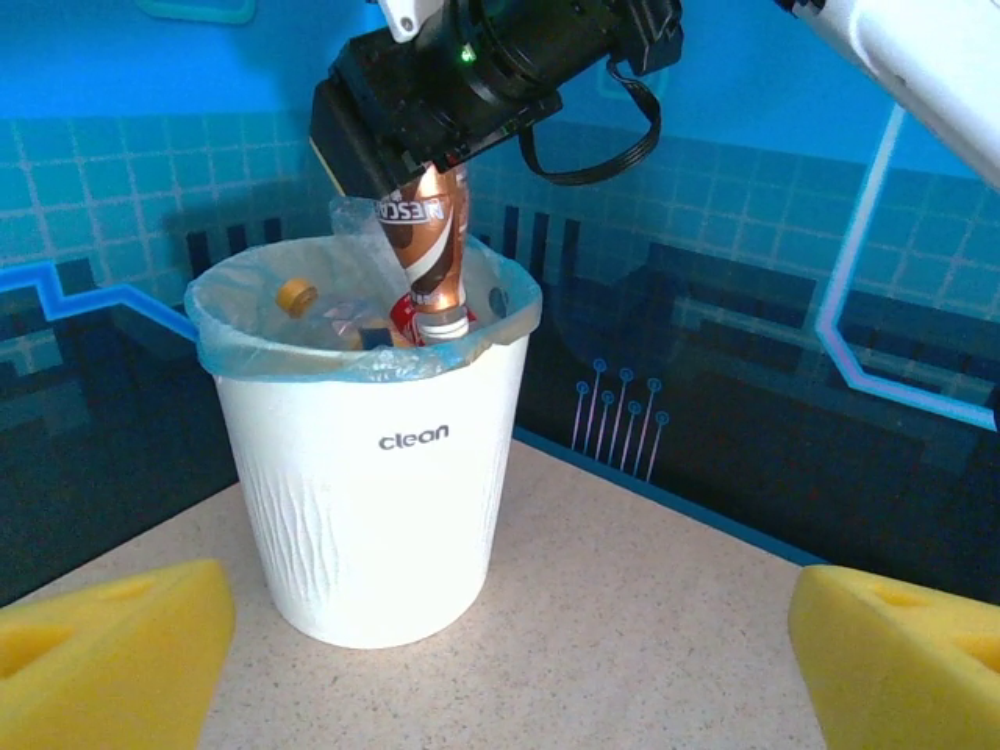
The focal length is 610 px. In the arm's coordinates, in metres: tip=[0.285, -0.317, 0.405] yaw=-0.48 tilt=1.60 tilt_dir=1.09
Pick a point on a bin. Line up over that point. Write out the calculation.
Bin: at (372, 480)
Going straight down, the gripper lands: below the picture
Offset right in the picture ≈ -0.082 m
Offset up in the picture ≈ 0.280 m
Picture right, in the arm's axes = (cos(yaw), sin(yaw)) = (cos(-0.48), sin(-0.48)) = (0.887, -0.462)
Picture up, in the arm's axes = (-sin(yaw), cos(yaw)) = (0.462, 0.887)
Move = offset right × picture right + offset up × picture up = -0.082 × (0.887, -0.462) + 0.280 × (0.462, 0.887) = (0.057, 0.286) m
Target = tip + move = (0.285, -0.317) + (0.057, 0.286) = (0.342, -0.031) m
Length of the move = √(0.057² + 0.286²) = 0.292 m
Already lined up (within 0.02 m)? 0.292 ≥ 0.02, so no
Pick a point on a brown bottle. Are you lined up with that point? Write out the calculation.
Brown bottle: at (425, 217)
Going straight down, the gripper lands: below the picture
Offset right in the picture ≈ -0.049 m
Offset up in the picture ≈ 0.273 m
Picture right, in the arm's axes = (cos(yaw), sin(yaw)) = (cos(-0.48), sin(-0.48)) = (0.887, -0.462)
Picture up, in the arm's axes = (-sin(yaw), cos(yaw)) = (0.462, 0.887)
Move = offset right × picture right + offset up × picture up = -0.049 × (0.887, -0.462) + 0.273 × (0.462, 0.887) = (0.083, 0.265) m
Target = tip + move = (0.285, -0.317) + (0.083, 0.265) = (0.368, -0.052) m
Length of the move = √(0.083² + 0.265²) = 0.278 m
Lined up (within 0.02 m)? 0.278 ≥ 0.02, so no
